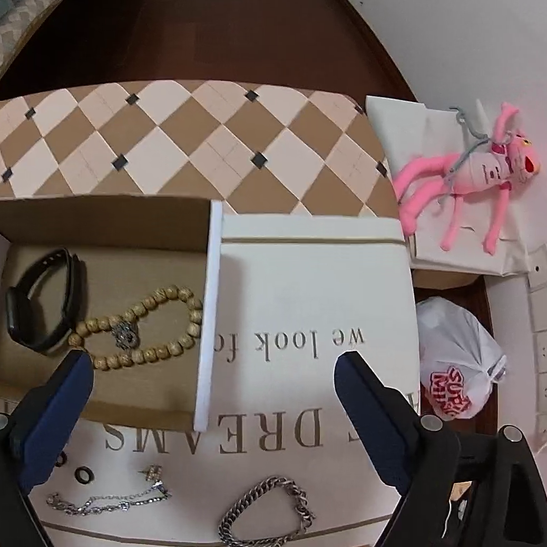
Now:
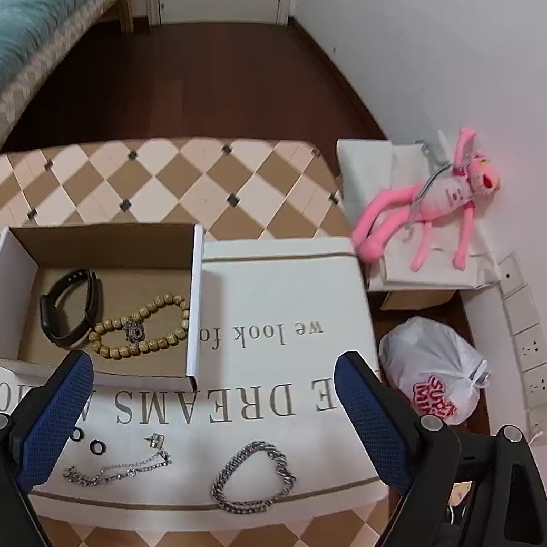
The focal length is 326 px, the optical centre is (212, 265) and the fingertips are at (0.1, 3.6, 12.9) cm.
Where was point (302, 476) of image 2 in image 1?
[323, 514]
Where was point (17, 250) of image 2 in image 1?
out of view
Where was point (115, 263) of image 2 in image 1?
[106, 239]
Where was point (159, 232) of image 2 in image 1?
[163, 206]
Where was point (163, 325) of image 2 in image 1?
[164, 328]
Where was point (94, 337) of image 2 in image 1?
[75, 341]
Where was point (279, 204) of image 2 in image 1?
[317, 169]
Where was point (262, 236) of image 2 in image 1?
[295, 210]
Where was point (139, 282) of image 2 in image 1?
[135, 267]
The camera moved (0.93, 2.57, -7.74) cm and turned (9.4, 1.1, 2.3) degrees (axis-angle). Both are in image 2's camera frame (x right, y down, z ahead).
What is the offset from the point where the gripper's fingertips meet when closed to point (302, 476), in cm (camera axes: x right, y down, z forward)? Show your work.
In image 1: (323, 514)
Lens distortion: too large to triangulate
Depth by eye: about 22.1 cm
Right of the camera: about 7.5 cm
Down from the camera: about 17.4 cm
From the fingertips = (right, down, depth) - fingertips = (7.5, 17.4, 22.1) - (0.1, 3.6, 12.9) = (7.4, 13.8, 9.2) cm
Between the fingers? no
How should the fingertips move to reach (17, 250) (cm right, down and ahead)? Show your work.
In image 1: out of view, so can't triangulate
Depth by eye: about 27.0 cm
Right of the camera: about -18.5 cm
Down from the camera: about -1.5 cm
From the fingertips = (right, down, depth) - fingertips = (-18.5, -1.5, 27.0) - (0.1, 3.6, 12.9) = (-18.6, -5.1, 14.1) cm
Between the fingers? no
